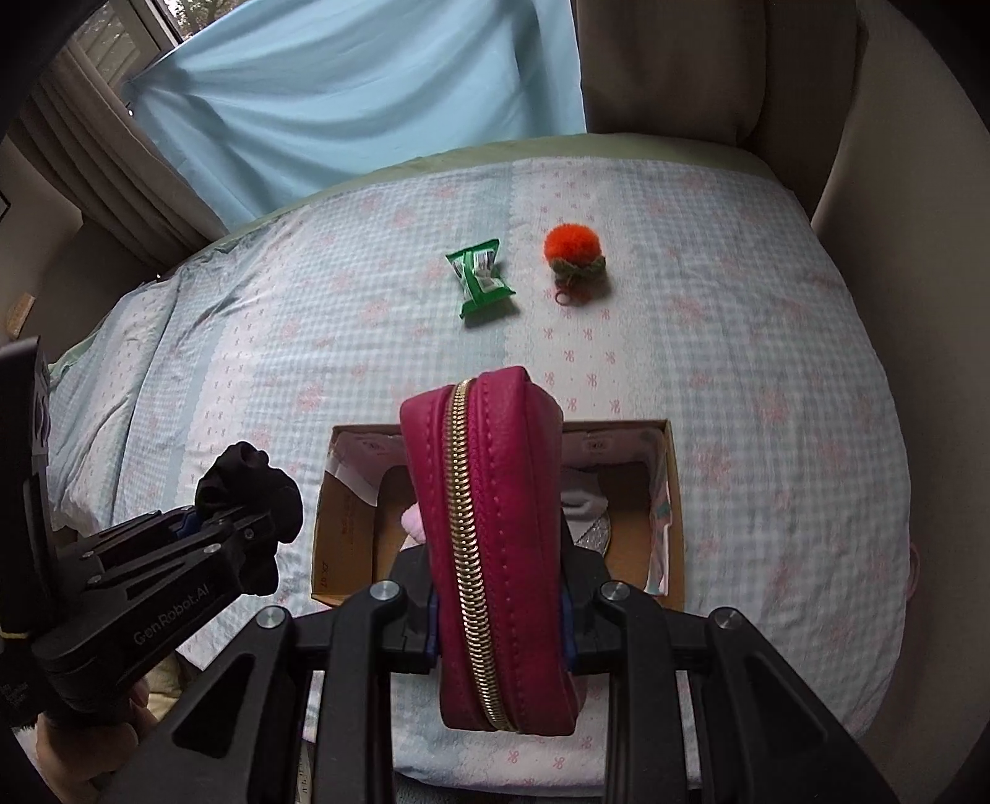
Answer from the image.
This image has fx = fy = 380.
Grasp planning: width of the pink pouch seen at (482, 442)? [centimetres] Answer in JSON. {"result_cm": 3.1}
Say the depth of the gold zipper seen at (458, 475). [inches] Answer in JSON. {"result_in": 3.3}
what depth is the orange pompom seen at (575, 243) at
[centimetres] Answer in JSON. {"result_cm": 41.8}
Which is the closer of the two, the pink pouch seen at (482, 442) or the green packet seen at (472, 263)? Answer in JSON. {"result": "pink pouch"}
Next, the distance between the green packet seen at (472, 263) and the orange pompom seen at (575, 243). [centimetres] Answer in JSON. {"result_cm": 13.8}
